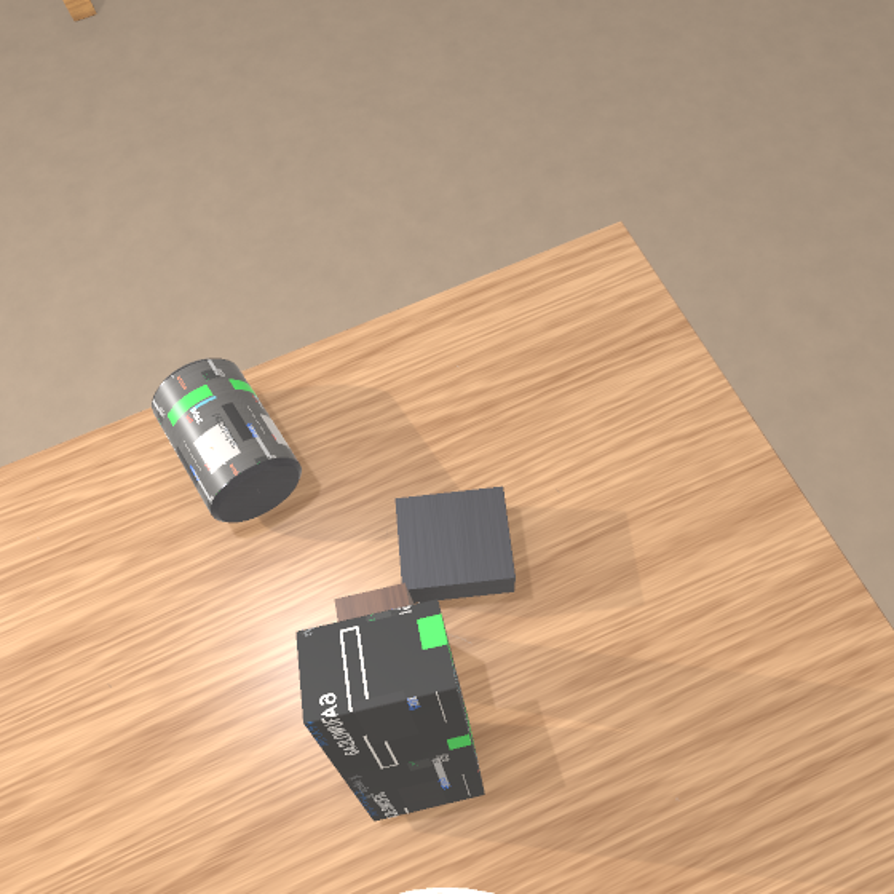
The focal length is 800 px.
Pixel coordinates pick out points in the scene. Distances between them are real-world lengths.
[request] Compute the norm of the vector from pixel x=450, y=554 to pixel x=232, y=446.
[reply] About 174mm
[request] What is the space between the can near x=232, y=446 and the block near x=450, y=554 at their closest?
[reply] About 78mm
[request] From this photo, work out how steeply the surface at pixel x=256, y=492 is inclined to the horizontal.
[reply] About 90°
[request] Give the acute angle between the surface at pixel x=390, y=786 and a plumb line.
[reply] About 15°
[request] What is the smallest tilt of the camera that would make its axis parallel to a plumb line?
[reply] About 24°
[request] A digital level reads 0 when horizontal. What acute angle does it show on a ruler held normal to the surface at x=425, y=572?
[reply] About 90°
